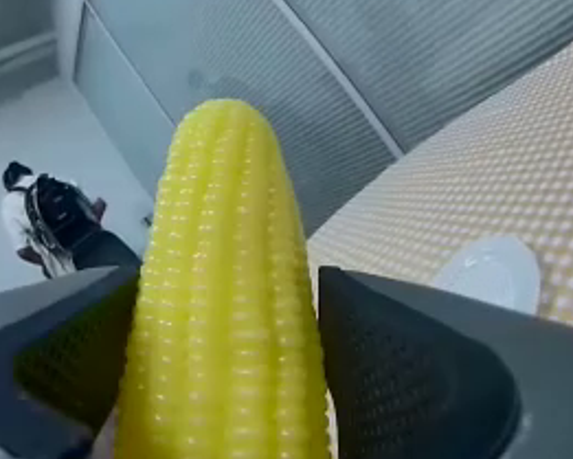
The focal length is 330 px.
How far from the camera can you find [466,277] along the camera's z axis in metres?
0.361

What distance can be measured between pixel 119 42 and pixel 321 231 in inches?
65.28

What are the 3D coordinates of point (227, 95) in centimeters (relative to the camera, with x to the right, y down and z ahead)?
(-24.7, -56.1, 132.3)

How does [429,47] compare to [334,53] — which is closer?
[429,47]

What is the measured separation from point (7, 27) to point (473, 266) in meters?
3.497

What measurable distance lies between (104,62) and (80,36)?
34.5 centimetres

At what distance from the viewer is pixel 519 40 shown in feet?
2.098

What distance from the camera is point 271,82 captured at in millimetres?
1144

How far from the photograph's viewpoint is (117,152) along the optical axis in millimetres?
2576

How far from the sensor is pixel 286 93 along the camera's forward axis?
1.142m

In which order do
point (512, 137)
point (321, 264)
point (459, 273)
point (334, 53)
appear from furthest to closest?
point (334, 53) > point (321, 264) > point (512, 137) > point (459, 273)

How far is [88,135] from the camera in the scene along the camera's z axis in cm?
246.0

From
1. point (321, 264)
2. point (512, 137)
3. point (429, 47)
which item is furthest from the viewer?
point (429, 47)

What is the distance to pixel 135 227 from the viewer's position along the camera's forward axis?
261.5 centimetres

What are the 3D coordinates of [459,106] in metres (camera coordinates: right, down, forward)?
(0.485, -0.302, 0.839)

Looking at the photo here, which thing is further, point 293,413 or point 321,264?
point 321,264

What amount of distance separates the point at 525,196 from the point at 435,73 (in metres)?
0.573

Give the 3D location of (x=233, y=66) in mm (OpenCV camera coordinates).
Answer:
(-199, -630, 1189)

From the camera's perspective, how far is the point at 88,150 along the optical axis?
8.066ft

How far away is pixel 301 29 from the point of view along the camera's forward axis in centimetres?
92.0

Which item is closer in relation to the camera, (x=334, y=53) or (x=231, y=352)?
(x=231, y=352)

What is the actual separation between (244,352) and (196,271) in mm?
22

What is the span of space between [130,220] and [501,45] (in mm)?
2666
